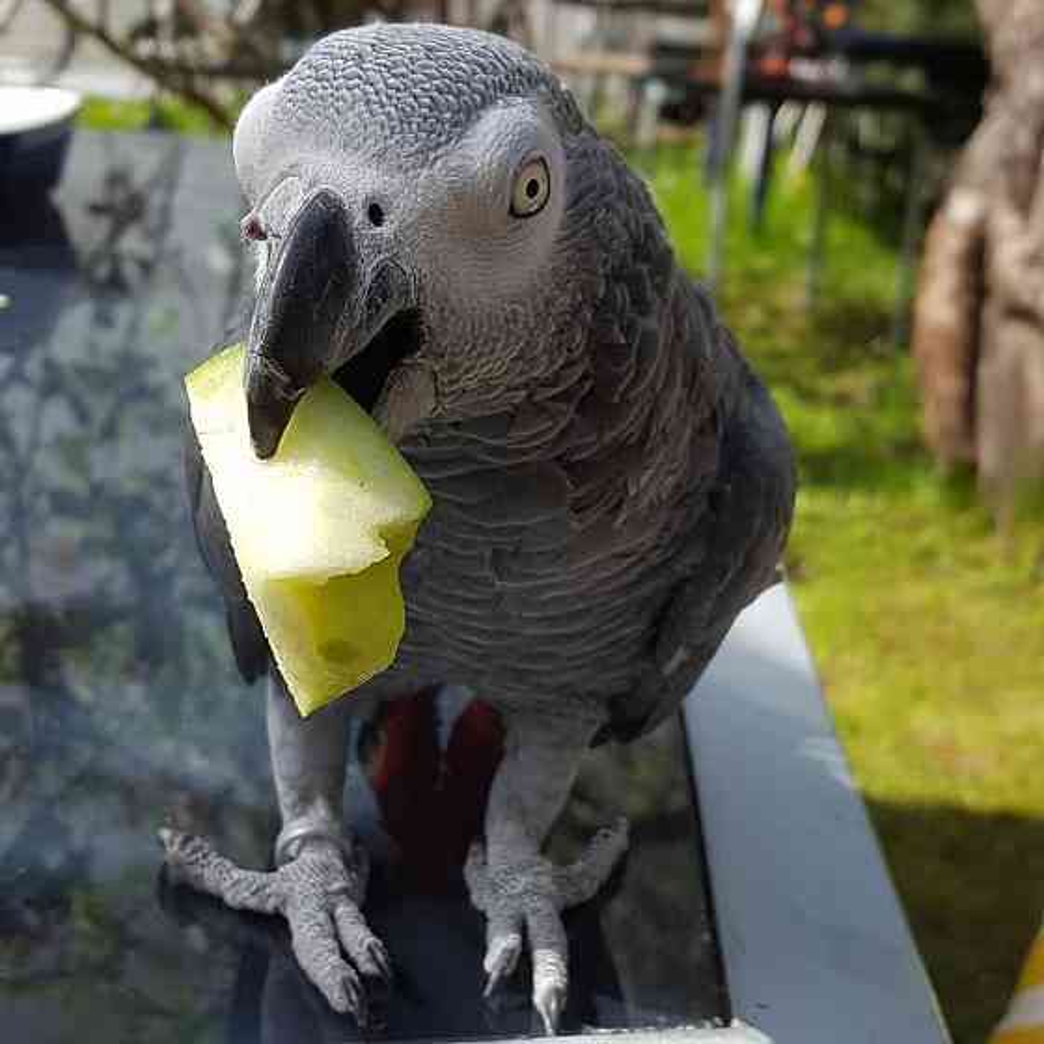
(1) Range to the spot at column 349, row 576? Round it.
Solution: 0.41m
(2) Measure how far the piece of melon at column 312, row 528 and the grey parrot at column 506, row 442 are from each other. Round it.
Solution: 0.06m
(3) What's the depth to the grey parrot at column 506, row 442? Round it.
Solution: 0.45m
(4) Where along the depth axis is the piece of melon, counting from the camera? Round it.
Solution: 0.40m
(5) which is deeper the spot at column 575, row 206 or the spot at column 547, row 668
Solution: the spot at column 547, row 668
